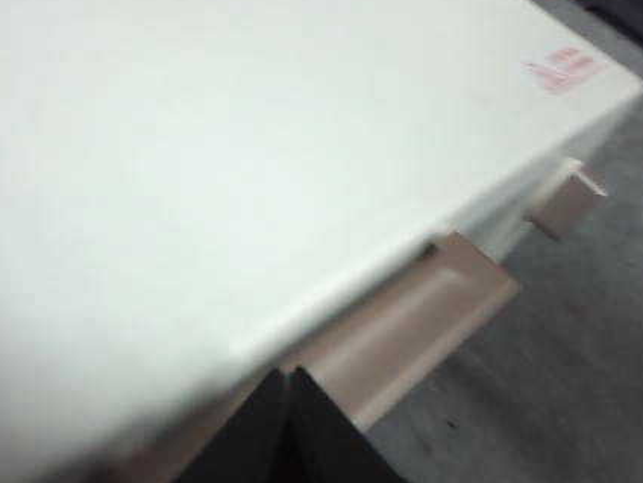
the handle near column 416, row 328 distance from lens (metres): 0.186
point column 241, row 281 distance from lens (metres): 0.160
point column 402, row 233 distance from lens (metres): 0.190
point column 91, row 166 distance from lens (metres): 0.167
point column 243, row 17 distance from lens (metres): 0.232
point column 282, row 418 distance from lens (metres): 0.104
